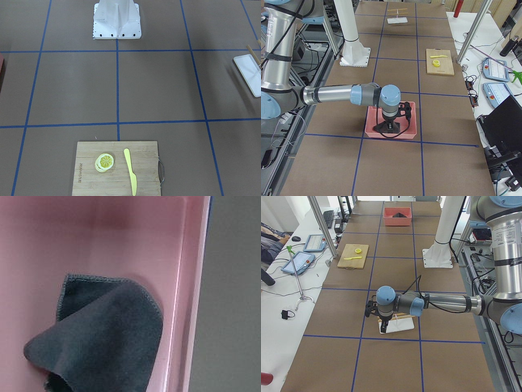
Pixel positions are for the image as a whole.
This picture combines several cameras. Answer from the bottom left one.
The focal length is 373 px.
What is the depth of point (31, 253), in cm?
38.0
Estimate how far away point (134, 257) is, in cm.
37.2
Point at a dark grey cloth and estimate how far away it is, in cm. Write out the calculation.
Pixel: (100, 364)
Opposite edges: (25, 348), (147, 385)
Span in the image = sqrt((147 - 25)^2 + (385 - 348)^2) = 127 px
True span: about 12.4 cm
Depth = focal length * true span / span in the image = 373 * 12.4 / 127 = 36.4 cm
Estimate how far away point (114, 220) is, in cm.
37.2
